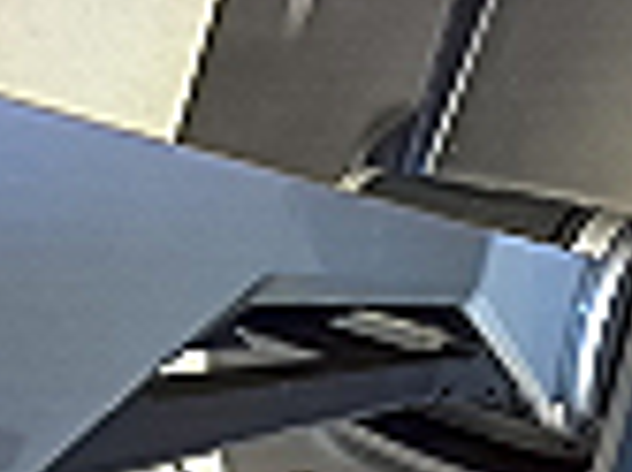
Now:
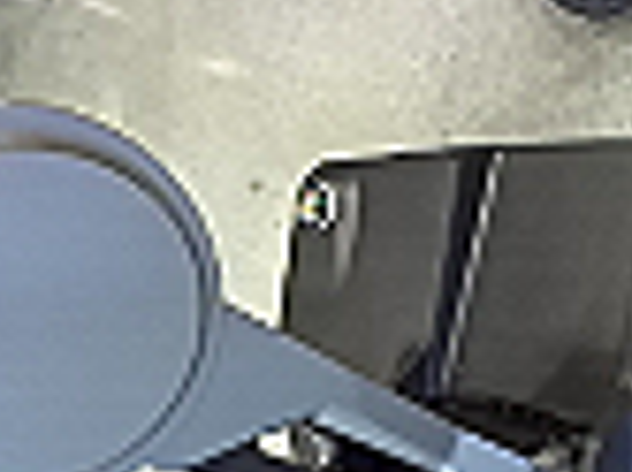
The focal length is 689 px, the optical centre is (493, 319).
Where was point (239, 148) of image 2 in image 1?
out of view
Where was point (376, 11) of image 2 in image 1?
out of view
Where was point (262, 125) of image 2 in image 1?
out of view
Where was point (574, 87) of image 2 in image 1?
out of view
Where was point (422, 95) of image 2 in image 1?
out of view
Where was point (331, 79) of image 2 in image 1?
out of view
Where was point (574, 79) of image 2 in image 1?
out of view
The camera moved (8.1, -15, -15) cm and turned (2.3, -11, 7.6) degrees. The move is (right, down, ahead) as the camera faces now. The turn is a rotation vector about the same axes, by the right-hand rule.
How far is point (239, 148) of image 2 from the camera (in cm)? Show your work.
Match in image 1: out of view, so can't triangulate
Depth ~ 126.1 cm
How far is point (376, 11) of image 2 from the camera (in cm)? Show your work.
Match in image 1: out of view, so can't triangulate
Depth ~ 103.3 cm
